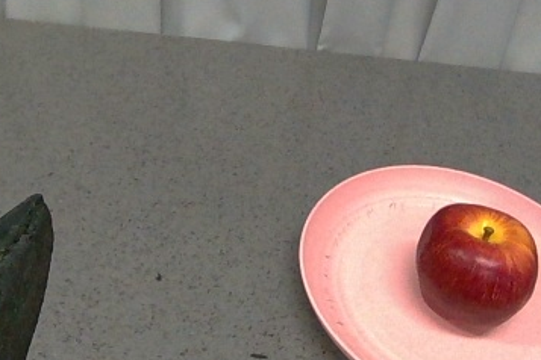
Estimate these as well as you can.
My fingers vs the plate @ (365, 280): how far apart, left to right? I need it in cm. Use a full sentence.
Centering the tool tip on the plate @ (365, 280) calls for a sideways translation of 8.1 centimetres to the right.
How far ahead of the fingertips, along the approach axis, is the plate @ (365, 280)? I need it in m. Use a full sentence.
The fingertips would come level with the plate @ (365, 280) after a forward move of 0.243 metres.
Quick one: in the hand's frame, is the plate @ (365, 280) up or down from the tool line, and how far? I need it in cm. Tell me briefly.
Move the gripper 26.7 centimetres down.
